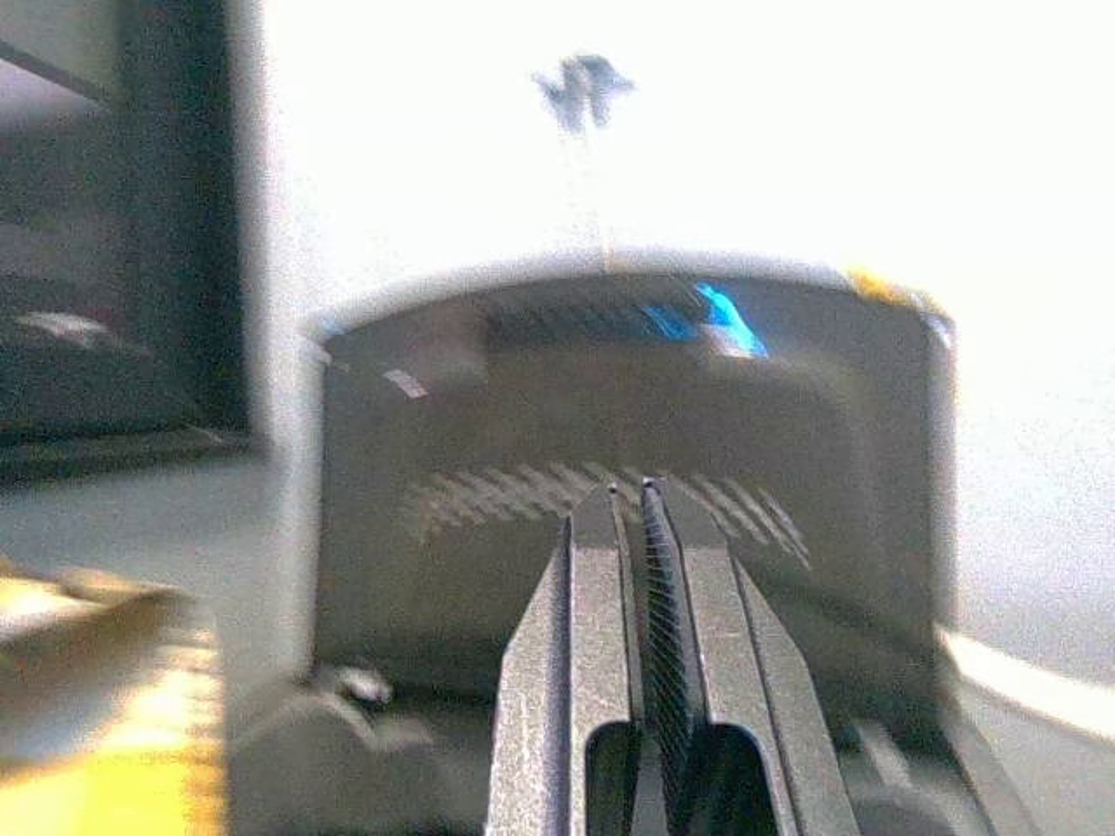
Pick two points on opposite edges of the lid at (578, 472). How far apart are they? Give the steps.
Actual size ≈ 40.7 cm
Edge pixels: (323, 448), (951, 509)
Size in the image = √((951 - 323)² + (509 - 448)²) = 631 px
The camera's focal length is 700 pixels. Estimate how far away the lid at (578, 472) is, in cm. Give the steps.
Depth = focal length · actual size / size in the image = 700 · 40.7 / 631 = 45.2 cm
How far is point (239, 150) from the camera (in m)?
0.673
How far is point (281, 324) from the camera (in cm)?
68.7
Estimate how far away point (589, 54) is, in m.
0.605
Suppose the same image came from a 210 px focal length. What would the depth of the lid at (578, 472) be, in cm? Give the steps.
Depth = focal length · actual size / size in the image = 210 · 40.7 / 631 = 13.5 cm
